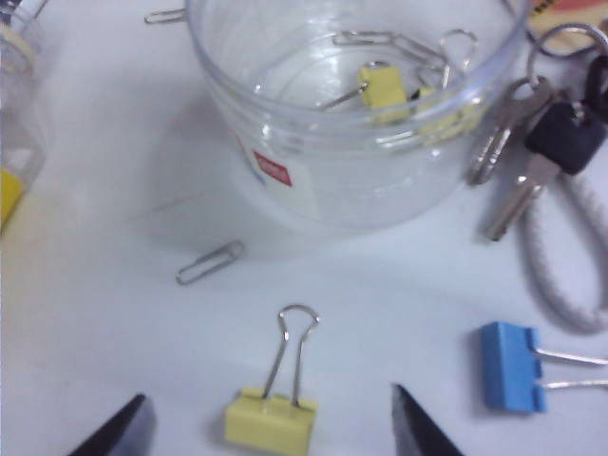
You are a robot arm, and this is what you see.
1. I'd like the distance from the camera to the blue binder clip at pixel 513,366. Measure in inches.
5.2 inches
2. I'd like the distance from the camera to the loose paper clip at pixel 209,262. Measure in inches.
6.5 inches
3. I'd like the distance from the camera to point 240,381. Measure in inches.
5.8 inches
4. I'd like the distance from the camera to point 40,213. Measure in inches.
7.2 inches
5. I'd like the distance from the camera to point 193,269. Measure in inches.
6.5 inches
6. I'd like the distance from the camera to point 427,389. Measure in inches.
5.5 inches
